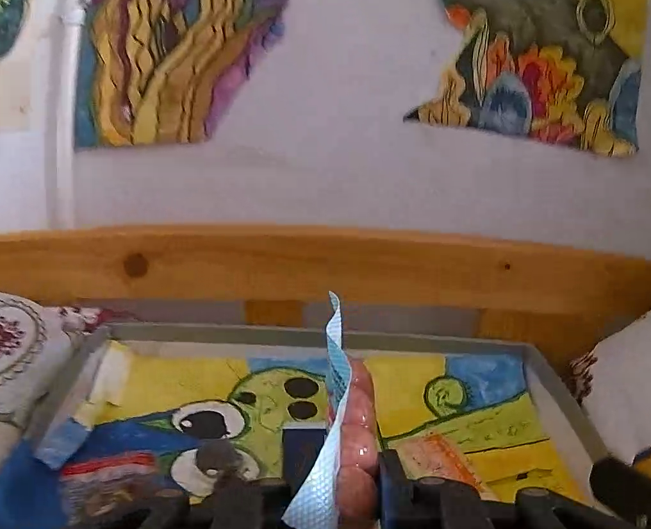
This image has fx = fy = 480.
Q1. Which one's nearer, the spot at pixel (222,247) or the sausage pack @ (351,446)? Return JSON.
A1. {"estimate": "sausage pack @ (351,446)"}

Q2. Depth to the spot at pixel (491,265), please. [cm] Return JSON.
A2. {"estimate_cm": 34.9}

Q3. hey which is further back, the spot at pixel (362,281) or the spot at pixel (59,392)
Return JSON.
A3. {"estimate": "spot at pixel (362,281)"}

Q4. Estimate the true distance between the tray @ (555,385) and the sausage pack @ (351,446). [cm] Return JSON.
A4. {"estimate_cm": 24.9}

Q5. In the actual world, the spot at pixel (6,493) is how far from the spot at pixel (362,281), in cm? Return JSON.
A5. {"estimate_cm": 27.7}

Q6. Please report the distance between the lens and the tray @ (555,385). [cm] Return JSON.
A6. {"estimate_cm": 31.2}

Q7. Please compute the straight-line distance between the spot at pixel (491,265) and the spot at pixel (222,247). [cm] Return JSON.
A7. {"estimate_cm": 20.1}

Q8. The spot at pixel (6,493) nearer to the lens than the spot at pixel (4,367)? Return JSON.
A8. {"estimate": true}

